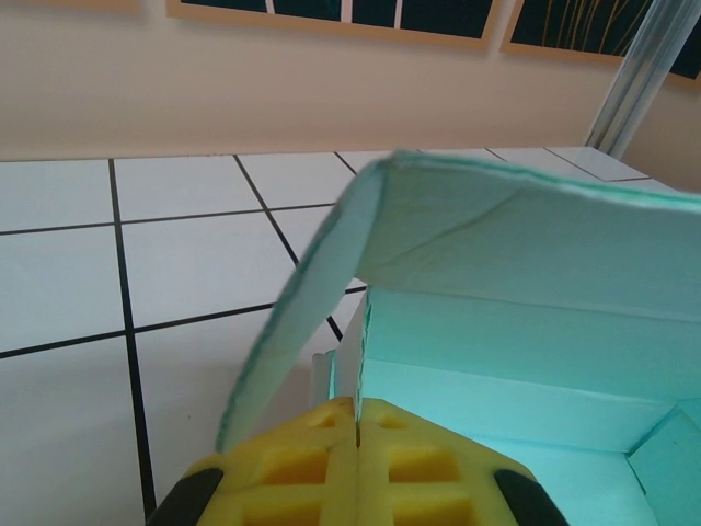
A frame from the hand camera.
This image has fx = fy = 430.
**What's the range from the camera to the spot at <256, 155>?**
About 0.396 meters.

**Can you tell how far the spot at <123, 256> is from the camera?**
Around 0.255 meters.

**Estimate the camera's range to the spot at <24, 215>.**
It's 0.270 meters away.

